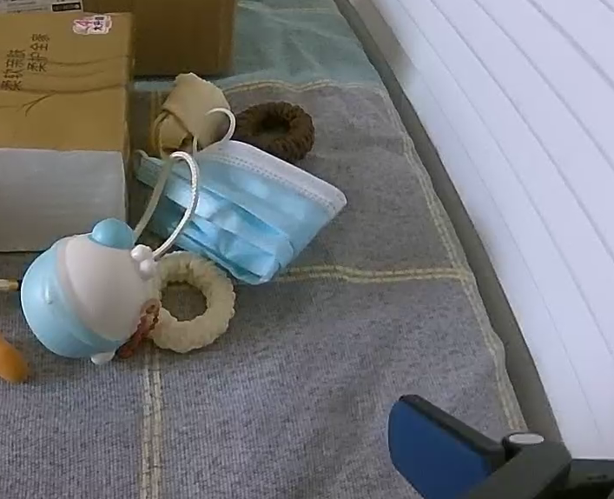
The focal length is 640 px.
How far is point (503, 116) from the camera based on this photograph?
1.048ft

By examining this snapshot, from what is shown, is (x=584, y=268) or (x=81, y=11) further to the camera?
(x=81, y=11)

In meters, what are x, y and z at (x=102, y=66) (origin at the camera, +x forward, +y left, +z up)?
(0.287, 0.094, 0.087)

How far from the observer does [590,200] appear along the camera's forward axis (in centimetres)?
25.2

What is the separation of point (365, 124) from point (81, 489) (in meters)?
0.255

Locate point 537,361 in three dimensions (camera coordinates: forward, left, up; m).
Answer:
(0.291, -0.111, -0.052)

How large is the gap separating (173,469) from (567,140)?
0.211 meters

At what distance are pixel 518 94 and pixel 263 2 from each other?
26.0cm

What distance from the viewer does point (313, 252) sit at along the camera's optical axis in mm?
301

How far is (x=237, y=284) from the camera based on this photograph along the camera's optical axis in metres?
0.282

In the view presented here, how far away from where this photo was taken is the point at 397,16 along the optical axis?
446mm

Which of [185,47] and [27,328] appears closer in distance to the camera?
[27,328]

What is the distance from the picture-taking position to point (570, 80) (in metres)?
0.261

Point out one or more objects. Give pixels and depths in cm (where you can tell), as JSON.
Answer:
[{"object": "blue round plush toy", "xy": [84, 290], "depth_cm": 21.6}, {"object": "tissue pack", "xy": [32, 138], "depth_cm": 24.3}, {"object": "cream ring", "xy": [197, 303]}, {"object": "brown scrunchie", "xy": [275, 129], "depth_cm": 34.0}]

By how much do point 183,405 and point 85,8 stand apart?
0.781 ft

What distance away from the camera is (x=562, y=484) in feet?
0.272

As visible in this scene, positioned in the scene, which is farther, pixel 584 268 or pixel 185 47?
pixel 185 47

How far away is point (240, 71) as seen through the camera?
0.403 metres
